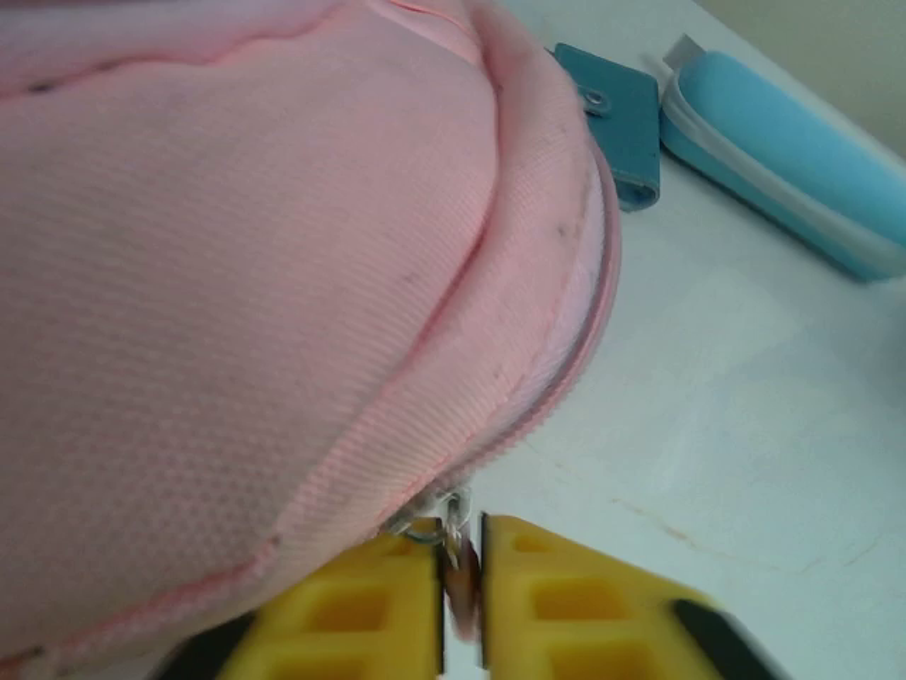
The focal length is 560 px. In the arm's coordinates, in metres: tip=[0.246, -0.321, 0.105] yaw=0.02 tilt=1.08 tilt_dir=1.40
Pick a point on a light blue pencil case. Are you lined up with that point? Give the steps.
Light blue pencil case: at (731, 123)
Spot straight below the gripper: (369, 609)
Offset right in the picture ≈ 0.173 m
Offset up in the picture ≈ 0.244 m
Picture right, in the arm's axes = (cos(yaw), sin(yaw)) = (cos(0.02), sin(0.02)) = (1.000, 0.020)
Picture up, in the arm's axes = (-sin(yaw), cos(yaw)) = (-0.020, 1.000)
Move = offset right · picture right + offset up · picture up = 0.173 · (1.000, 0.020) + 0.244 · (-0.020, 1.000) = (0.168, 0.247) m
Target = tip + move = (0.246, -0.321) + (0.168, 0.247) = (0.414, -0.074) m
Distance to move = √(0.168² + 0.247²) = 0.299 m
Lined up (within 0.02 m)? 0.299 ≥ 0.02, so no
